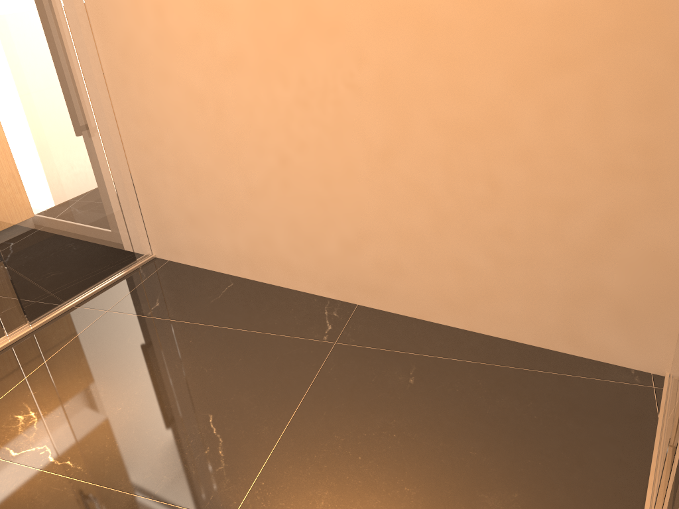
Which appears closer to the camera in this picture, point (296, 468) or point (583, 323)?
point (296, 468)

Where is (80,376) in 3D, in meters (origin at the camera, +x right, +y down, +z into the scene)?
(-1.19, 0.56, 2.71)

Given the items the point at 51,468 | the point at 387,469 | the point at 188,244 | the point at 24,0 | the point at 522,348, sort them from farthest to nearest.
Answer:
the point at 188,244
the point at 24,0
the point at 522,348
the point at 51,468
the point at 387,469

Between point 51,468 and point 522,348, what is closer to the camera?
point 51,468

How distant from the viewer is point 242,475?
2.10 m

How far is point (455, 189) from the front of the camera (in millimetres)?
2456

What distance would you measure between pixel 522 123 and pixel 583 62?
292 mm

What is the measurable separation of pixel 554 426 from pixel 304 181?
1.54 m

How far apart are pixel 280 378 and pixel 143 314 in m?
1.01

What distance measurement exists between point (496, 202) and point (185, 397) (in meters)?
1.54

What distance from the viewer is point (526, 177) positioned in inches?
89.6

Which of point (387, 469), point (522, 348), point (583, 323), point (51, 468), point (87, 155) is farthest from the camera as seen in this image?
point (87, 155)

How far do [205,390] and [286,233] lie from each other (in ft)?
3.03

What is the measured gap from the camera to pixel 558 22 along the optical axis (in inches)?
77.9

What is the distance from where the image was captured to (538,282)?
2450mm

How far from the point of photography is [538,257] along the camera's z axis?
2.40 metres

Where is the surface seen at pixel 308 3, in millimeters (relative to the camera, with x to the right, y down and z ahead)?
(-127, -1032, 2419)

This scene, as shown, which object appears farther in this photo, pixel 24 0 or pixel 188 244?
pixel 188 244

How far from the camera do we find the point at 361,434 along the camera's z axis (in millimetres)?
2223

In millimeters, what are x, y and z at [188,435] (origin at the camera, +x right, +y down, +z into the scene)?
(-590, 710, 2302)

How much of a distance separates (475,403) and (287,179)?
1.37 meters

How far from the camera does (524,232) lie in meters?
2.38

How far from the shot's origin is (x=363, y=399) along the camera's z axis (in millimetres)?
2395
